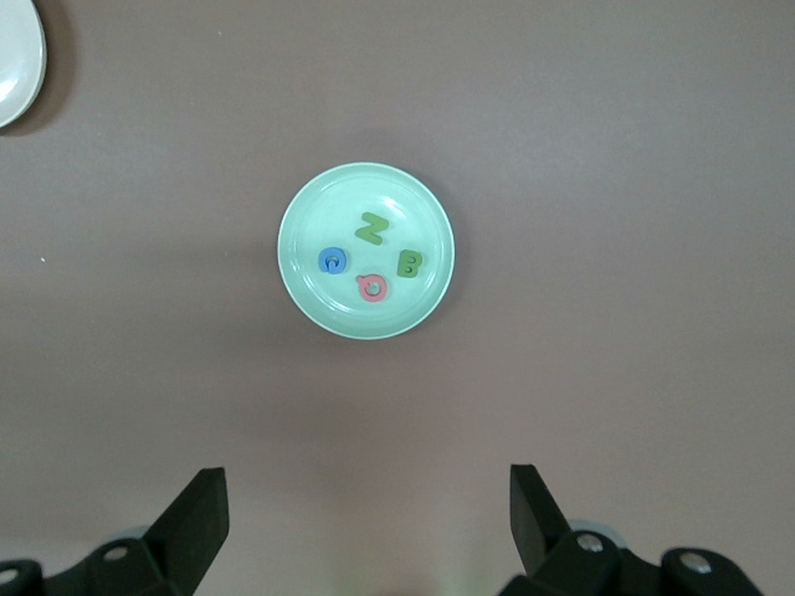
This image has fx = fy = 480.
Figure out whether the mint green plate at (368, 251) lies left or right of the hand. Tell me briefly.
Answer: Going by the photo, left.
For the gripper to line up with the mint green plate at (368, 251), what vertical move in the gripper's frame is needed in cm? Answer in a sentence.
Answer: That's 7.0 centimeters up, gripper frame.
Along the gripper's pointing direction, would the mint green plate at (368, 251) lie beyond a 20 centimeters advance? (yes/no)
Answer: yes
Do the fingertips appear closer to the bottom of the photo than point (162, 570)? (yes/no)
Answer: No.
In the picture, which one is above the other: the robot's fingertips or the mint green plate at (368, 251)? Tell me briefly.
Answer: In the picture, the mint green plate at (368, 251) is above the robot's fingertips.
